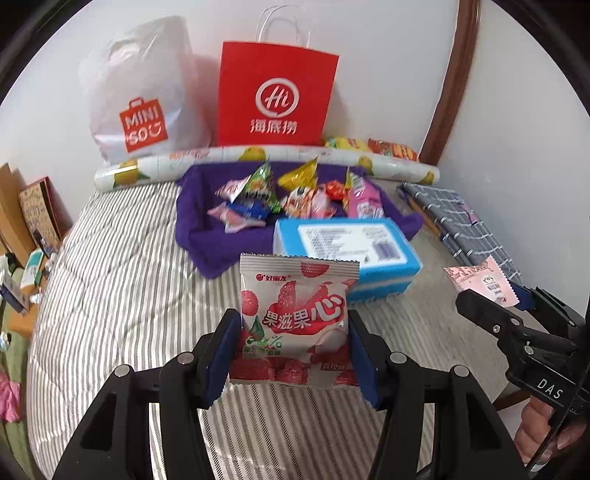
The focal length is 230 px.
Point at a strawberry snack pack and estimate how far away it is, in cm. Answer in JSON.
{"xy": [294, 340], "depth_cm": 10.5}
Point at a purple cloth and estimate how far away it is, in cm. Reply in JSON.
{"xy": [214, 250], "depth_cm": 24.2}
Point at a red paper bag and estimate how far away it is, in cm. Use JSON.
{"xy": [275, 91], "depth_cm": 34.7}
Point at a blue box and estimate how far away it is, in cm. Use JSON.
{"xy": [390, 264], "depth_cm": 22.1}
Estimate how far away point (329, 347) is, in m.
0.102
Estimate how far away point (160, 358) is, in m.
0.173
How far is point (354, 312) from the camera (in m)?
0.113
